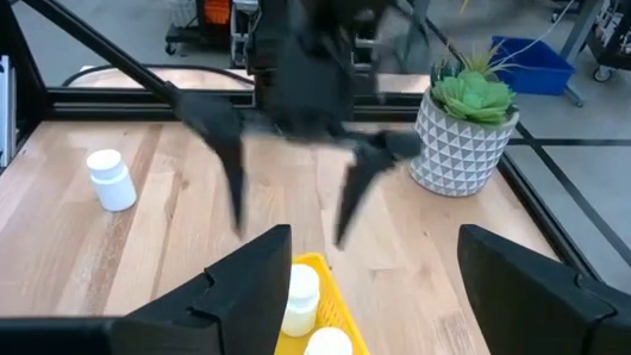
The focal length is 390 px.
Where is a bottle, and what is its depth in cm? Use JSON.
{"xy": [111, 178], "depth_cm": 44.7}
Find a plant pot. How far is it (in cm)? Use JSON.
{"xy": [451, 169], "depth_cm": 52.3}
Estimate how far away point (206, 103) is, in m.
0.27
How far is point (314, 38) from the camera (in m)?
0.26
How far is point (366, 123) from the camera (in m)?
0.68
